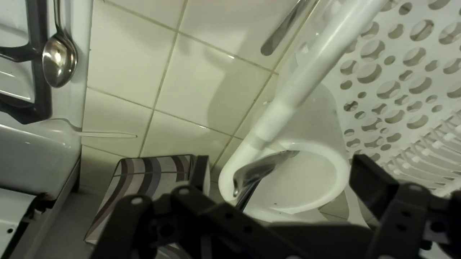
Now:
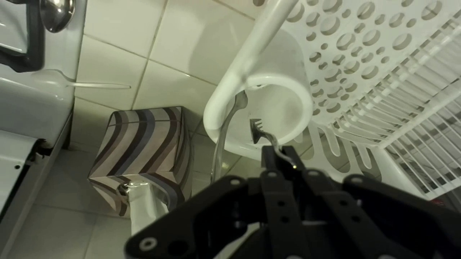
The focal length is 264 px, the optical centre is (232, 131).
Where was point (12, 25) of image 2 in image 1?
[22, 77]
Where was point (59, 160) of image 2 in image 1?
[66, 206]
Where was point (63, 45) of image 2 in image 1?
[68, 96]
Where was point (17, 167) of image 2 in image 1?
[10, 230]
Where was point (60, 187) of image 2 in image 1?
[66, 236]
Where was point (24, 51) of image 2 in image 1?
[32, 101]
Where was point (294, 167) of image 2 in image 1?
on the gripper
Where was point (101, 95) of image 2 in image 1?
[108, 143]
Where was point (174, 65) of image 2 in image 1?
[183, 115]
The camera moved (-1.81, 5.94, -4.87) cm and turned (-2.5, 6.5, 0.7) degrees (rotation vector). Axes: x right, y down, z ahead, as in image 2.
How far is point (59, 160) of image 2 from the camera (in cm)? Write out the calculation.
In image 1: (66, 206)
Lens distortion: small
With the camera's turn undone = (66, 206) rotated by (2.5, -6.5, -0.7) degrees = (24, 202)
Shift in y = 202 - 160 = 42 px
Pixels from centre = 202 - 131 = 71 px
Depth = (focal length · move down - pixels from centre · move ahead) / shift = (264 · 5.94 - 71 · (-4.87)) / 42 = (1568.16 - (-345.77)) / 42 = 1913.93 / 42 = 45.6 cm
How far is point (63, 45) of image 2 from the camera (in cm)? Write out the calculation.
In image 1: (68, 96)
Lens distortion: small
With the camera's turn undone = (68, 96) rotated by (2.5, -6.5, -0.7) degrees = (21, 83)
Shift in x = 21 - 63 = -42 px
Pixels from centre = 21 - 232 = -211 px
Depth = (focal length · move right - pixels from centre · move ahead) / shift = (264 · (-1.81) - (-211) · (-4.87)) / (-42) = (-477.84 - 1027.57) / (-42) = -1505.41 / (-42) = 35.8 cm
